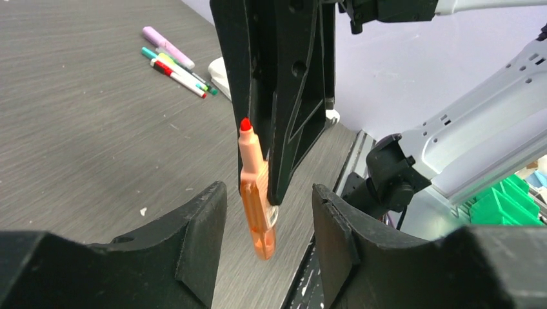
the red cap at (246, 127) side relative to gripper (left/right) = left
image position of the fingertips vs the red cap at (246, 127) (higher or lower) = lower
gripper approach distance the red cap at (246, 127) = 20mm
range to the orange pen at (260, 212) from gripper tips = 24mm
